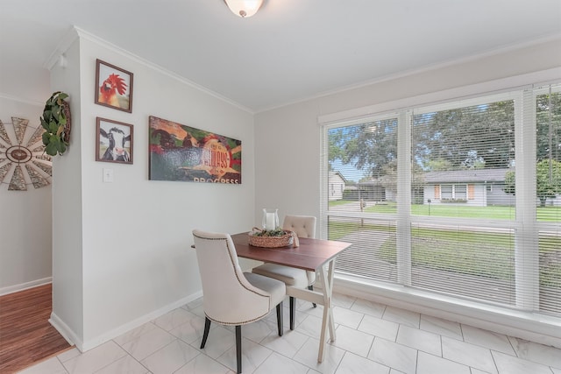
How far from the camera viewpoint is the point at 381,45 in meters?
2.00

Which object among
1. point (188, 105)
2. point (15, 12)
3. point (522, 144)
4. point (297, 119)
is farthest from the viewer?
point (297, 119)

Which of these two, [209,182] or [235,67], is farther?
[209,182]

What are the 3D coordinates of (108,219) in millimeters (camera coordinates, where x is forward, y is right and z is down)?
(1943, -1427, 269)

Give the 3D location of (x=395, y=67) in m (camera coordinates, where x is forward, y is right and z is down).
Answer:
(2.33, 1.14, -1.19)

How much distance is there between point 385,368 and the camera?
162 centimetres

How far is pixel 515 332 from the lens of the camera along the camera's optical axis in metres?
1.96

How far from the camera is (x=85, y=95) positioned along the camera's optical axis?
1834 mm

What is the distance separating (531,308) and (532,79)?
6.22 feet

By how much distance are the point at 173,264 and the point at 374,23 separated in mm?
2800

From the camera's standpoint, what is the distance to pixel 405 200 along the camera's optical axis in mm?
2490

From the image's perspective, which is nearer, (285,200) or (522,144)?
(522,144)

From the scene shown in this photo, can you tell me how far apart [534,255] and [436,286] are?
0.80m

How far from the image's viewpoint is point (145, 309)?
86.3 inches

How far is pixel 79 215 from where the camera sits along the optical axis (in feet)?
5.99

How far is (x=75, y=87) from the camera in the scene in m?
1.86

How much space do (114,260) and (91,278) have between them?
185mm

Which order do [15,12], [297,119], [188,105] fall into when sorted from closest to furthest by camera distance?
[15,12], [188,105], [297,119]

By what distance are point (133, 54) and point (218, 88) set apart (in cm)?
92

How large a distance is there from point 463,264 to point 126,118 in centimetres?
339

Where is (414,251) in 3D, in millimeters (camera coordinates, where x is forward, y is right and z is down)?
(2459, 1401, 680)

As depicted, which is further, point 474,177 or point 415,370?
point 474,177

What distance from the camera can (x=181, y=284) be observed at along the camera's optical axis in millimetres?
2523
